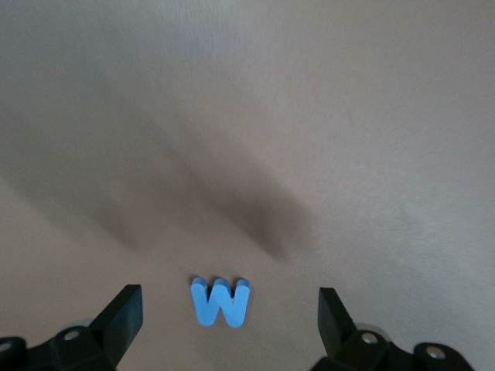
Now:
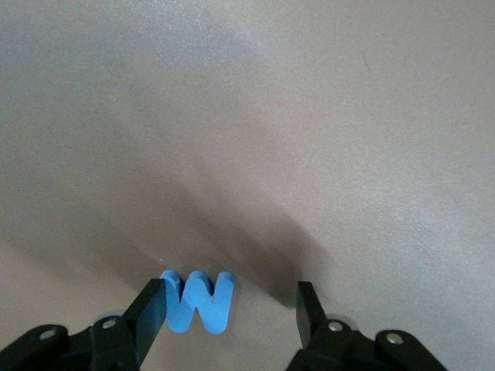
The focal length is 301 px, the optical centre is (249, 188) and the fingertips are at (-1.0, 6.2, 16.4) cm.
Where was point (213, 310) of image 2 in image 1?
[233, 308]
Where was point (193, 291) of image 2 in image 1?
[218, 294]
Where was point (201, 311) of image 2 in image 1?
[224, 310]
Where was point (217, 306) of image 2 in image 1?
[236, 305]
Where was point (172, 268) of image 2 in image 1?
[200, 276]
